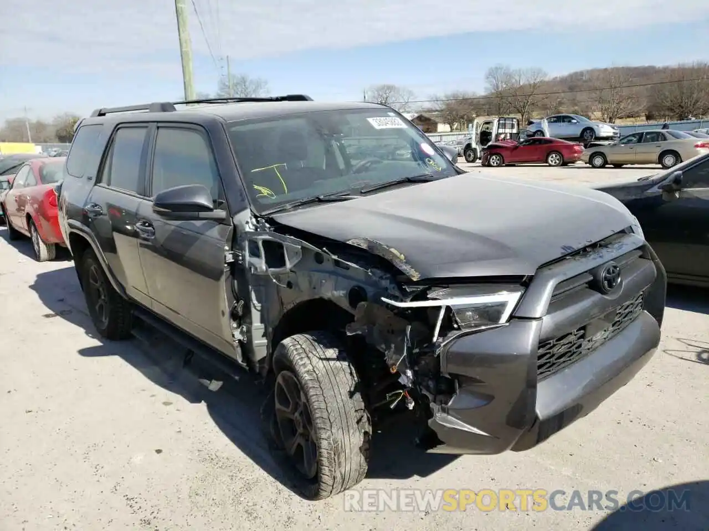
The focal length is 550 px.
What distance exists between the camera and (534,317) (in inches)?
83.9

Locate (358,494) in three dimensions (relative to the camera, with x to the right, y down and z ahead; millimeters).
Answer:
(21, 1183, 2832)

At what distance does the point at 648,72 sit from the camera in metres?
72.2

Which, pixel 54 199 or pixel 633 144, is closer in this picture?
pixel 54 199

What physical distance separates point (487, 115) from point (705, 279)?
3058 inches

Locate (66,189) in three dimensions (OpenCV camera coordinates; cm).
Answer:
(-280, -74, 532)

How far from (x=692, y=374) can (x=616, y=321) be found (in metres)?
1.67

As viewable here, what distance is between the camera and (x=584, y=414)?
7.90ft

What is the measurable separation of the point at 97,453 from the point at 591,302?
2.95m

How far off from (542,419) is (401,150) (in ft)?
7.41

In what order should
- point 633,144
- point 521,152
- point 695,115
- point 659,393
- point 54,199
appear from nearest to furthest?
point 659,393 → point 54,199 → point 633,144 → point 521,152 → point 695,115

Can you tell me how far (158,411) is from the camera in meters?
3.82

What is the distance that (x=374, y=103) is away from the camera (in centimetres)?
443

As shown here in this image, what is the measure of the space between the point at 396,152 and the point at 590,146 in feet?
86.5

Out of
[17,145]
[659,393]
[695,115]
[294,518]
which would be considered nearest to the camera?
[294,518]

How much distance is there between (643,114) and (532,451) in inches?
2987

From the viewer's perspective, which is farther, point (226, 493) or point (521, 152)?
point (521, 152)

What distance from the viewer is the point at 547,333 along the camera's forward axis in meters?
2.18

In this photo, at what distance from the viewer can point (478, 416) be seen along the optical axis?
214cm

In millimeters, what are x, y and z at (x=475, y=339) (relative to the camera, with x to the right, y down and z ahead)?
(467, 288, 2115)

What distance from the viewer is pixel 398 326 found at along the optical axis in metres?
2.25

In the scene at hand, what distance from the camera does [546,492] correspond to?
2.74 meters

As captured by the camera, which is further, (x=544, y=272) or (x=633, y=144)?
(x=633, y=144)
